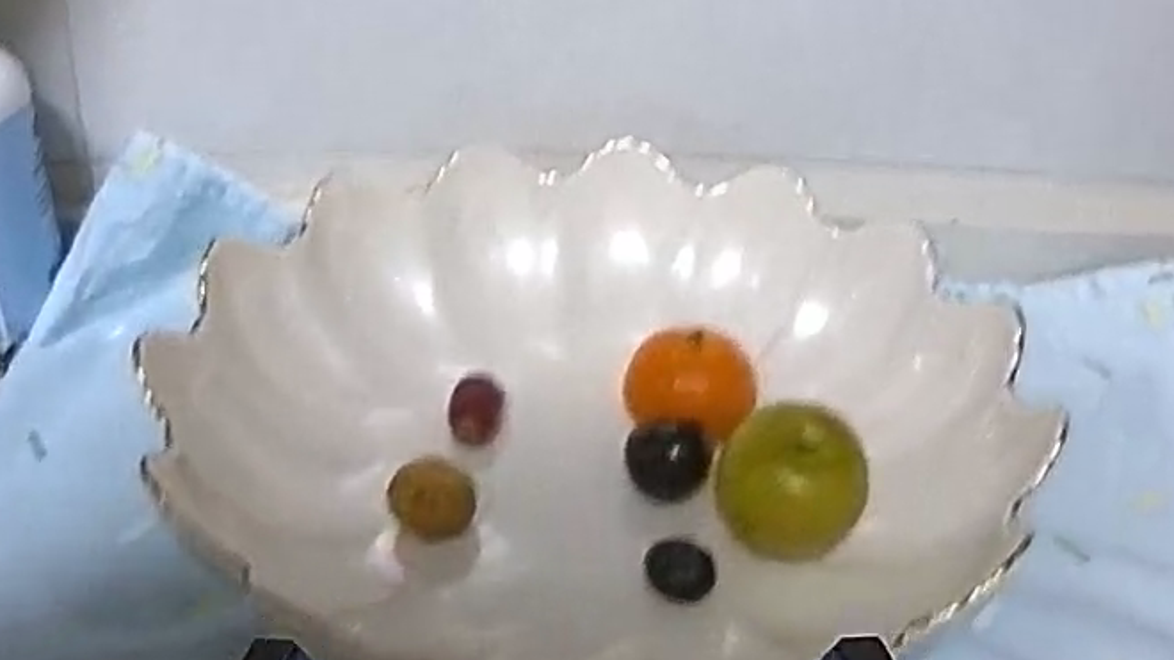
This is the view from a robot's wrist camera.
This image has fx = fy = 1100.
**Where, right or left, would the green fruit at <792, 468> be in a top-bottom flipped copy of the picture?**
right

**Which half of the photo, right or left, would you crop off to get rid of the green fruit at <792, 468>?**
right

